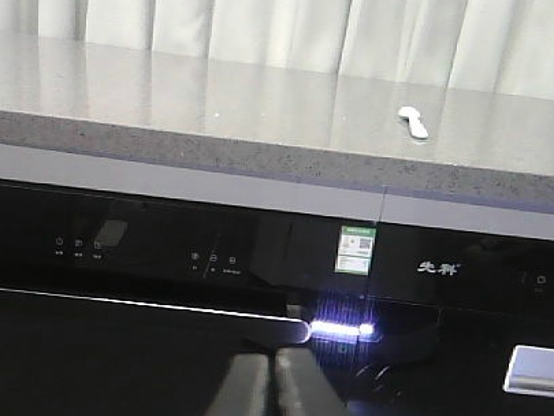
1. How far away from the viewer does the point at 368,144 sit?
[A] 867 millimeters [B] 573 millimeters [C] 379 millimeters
[A] 867 millimeters
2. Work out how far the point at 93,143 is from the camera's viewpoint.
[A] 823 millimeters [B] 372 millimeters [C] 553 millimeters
[A] 823 millimeters
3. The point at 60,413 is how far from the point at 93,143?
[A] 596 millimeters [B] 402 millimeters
[B] 402 millimeters
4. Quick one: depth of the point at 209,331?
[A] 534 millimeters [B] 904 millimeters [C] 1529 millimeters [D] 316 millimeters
[B] 904 millimeters
